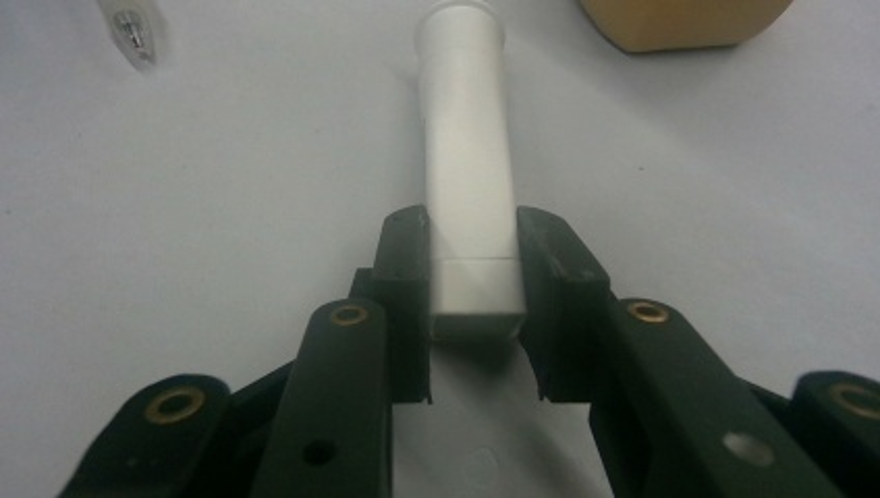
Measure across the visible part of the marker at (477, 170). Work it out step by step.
Physical span ≈ 1.7 cm
Opposite edges: (426, 172), (511, 169)
Span in pixels = sqrt((511 - 426)^2 + (172 - 169)^2) = 85 px
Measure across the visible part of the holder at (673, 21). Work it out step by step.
Physical span ≈ 5.3 cm
Opposite edges: (594, 26), (768, 26)
Span in pixels = 768 - 594 = 174 px
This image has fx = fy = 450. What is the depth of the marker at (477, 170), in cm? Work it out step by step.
Distance from the camera = focal length * physical span / span in pixels = 450 * 1.7 / 85 = 9.0 cm
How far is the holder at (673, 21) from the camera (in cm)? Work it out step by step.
Distance from the camera = focal length * physical span / span in pixels = 450 * 5.3 / 174 = 13.7 cm
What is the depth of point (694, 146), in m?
0.13
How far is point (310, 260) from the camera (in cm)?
11.1
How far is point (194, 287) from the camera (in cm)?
10.7
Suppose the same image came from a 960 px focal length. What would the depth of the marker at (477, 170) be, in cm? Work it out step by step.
Distance from the camera = focal length * physical span / span in pixels = 960 * 1.7 / 85 = 19.2 cm
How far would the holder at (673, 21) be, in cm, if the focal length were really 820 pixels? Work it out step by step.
Distance from the camera = focal length * physical span / span in pixels = 820 * 5.3 / 174 = 25.0 cm
